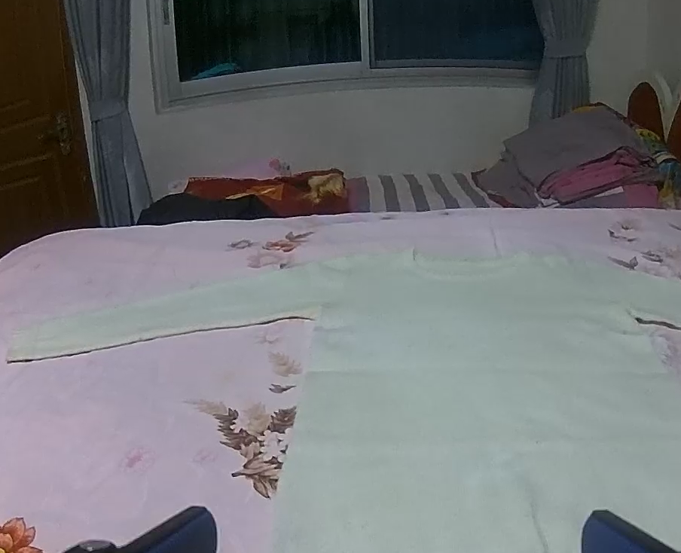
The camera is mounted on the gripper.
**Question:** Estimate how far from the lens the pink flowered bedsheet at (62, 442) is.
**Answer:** Depth: 44 centimetres.

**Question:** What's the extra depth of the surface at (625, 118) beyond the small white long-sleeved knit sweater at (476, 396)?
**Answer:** Something like 148 centimetres.

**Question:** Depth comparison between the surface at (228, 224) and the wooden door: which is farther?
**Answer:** The wooden door is farther.

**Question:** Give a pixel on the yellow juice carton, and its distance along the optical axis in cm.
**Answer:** This photo doesn't show any yellow juice carton.

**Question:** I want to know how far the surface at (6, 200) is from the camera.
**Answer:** The surface at (6, 200) sits about 230 centimetres away.

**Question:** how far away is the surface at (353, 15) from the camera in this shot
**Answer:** Its depth is about 216 centimetres.

